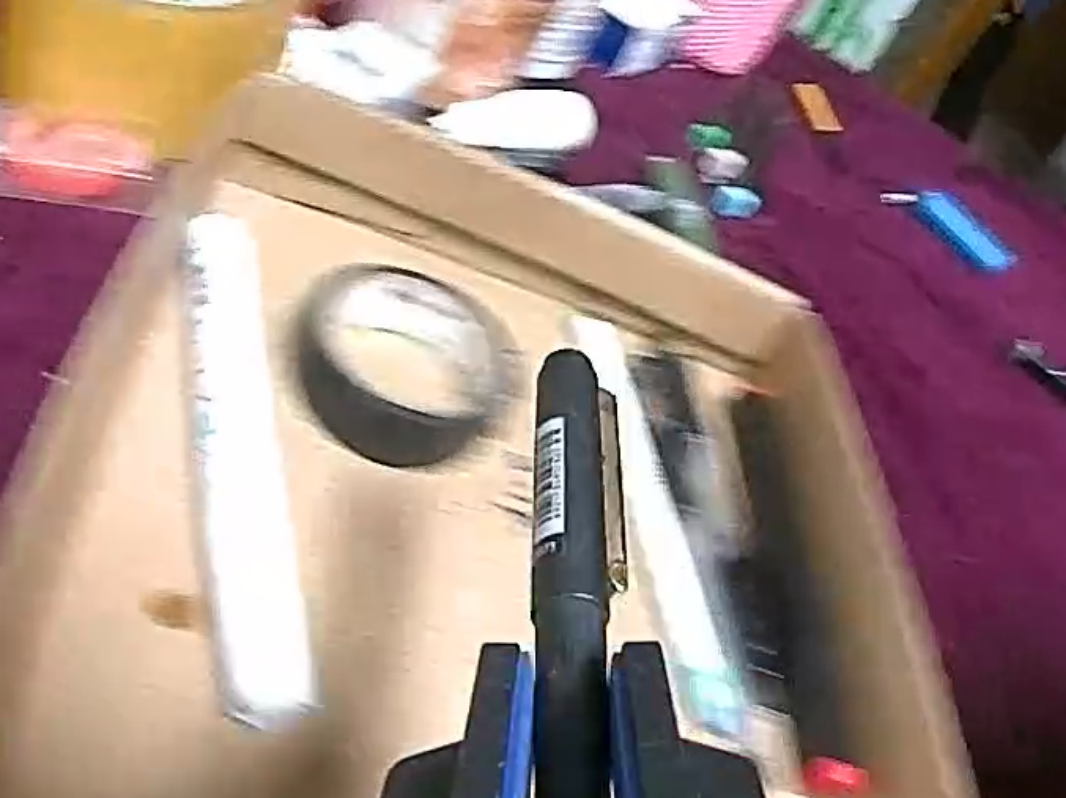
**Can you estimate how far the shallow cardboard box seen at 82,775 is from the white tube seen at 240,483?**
About 7.2 centimetres

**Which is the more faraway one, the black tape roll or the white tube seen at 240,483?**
The black tape roll

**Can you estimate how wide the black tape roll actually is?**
About 5.7 centimetres

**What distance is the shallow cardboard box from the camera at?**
About 15.2 centimetres

